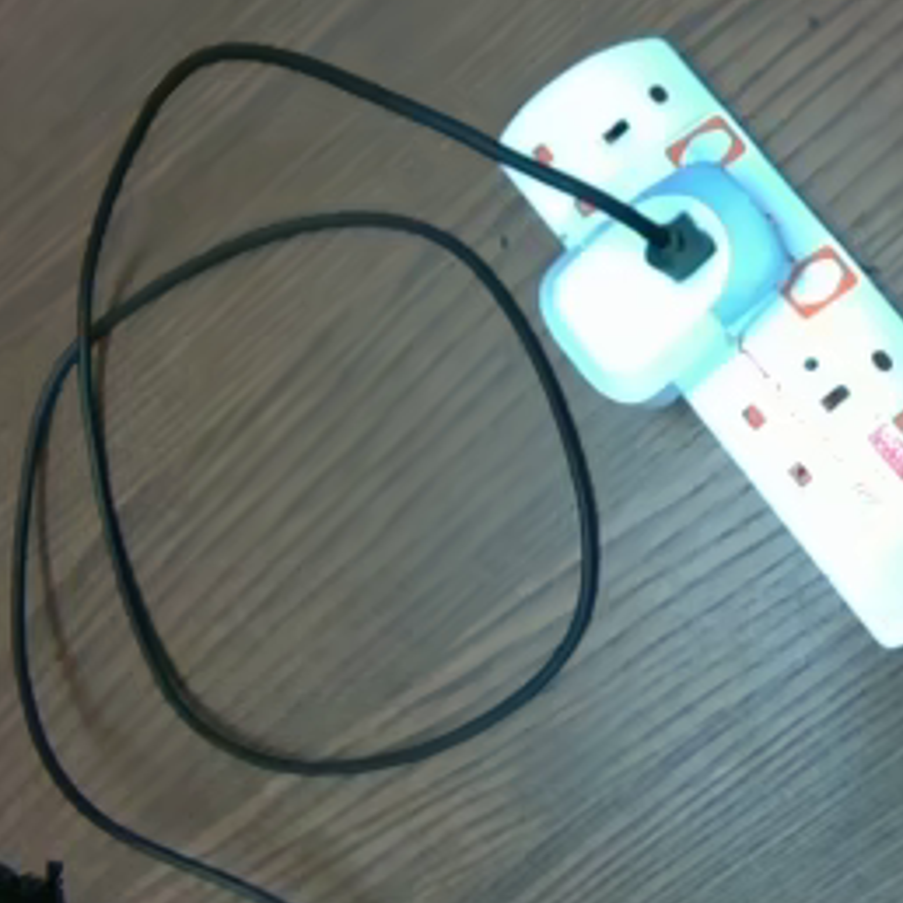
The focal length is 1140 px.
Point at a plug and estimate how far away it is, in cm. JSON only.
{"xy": [656, 306], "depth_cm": 31.5}
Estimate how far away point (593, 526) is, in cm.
38.1
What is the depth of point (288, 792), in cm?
41.2
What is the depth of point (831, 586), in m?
0.361
